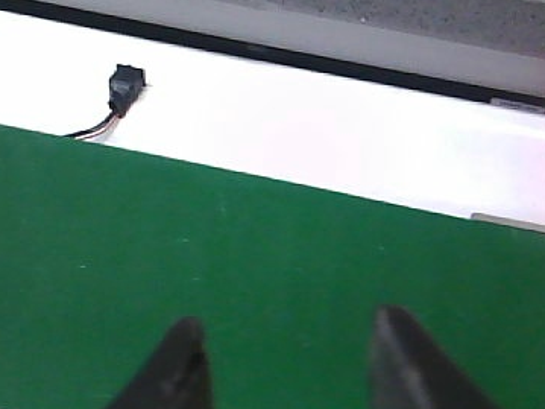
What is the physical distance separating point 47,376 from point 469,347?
0.18 meters

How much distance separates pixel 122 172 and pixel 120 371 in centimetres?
11.1

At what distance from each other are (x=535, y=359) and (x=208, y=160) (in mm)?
245

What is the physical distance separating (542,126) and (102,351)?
0.35 m

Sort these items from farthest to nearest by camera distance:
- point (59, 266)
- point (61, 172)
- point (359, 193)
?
point (359, 193) > point (61, 172) > point (59, 266)

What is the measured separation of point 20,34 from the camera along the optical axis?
0.57 meters

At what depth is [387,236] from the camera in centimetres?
36.8

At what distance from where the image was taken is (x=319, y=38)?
541 mm

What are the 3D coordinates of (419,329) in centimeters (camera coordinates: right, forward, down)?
(2.0, 10.2, 1.7)

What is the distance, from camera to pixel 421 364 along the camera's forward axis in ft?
0.31

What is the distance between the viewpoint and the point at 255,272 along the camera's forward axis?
0.35 metres

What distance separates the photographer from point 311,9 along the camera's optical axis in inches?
19.96

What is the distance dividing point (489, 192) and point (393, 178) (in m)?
0.06

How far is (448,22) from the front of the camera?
48.8cm

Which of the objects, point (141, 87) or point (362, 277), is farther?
point (141, 87)

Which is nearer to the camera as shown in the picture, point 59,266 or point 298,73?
point 59,266

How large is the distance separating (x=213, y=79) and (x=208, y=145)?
67 mm

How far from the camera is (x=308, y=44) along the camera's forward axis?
548mm

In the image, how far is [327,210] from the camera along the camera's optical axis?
0.38m

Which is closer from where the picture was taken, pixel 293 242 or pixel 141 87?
pixel 293 242

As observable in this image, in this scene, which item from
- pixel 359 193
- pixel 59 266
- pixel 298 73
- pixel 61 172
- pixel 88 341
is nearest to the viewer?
pixel 88 341

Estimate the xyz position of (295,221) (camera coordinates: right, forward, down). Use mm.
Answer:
(11, 371, 8)

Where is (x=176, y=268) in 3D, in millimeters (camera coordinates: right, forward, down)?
(-45, 351, 30)
